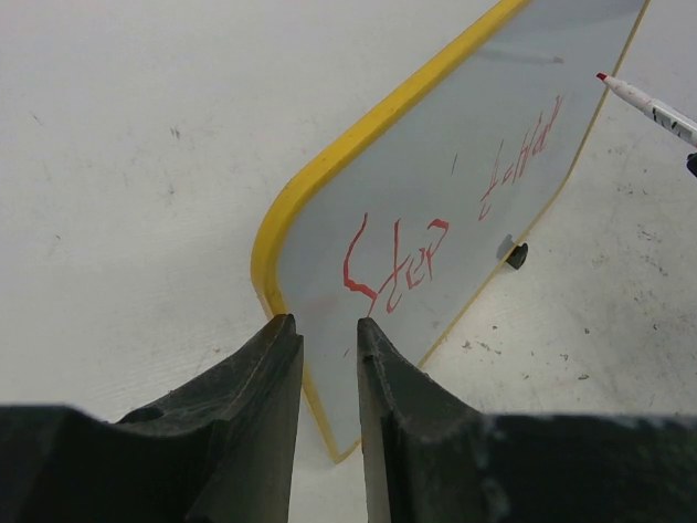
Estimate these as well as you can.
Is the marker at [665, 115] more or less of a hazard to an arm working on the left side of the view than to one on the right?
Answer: less
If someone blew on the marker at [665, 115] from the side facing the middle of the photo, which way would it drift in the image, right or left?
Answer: right
